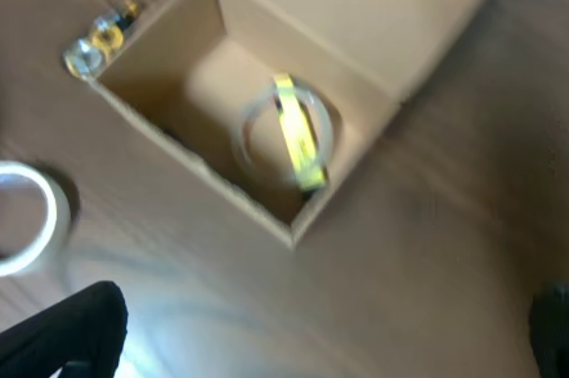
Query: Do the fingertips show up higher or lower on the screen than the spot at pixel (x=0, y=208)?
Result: lower
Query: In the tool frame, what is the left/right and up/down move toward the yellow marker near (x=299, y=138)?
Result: 2.5 cm to the left, then 7.2 cm down
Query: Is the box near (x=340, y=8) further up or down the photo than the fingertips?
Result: up
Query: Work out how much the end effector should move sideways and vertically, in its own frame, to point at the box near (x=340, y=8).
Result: 1.2 cm to the right, then 4.4 cm up
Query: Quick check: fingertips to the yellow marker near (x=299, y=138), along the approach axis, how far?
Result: 29.6 cm
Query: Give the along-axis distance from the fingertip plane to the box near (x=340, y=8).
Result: 29.2 cm
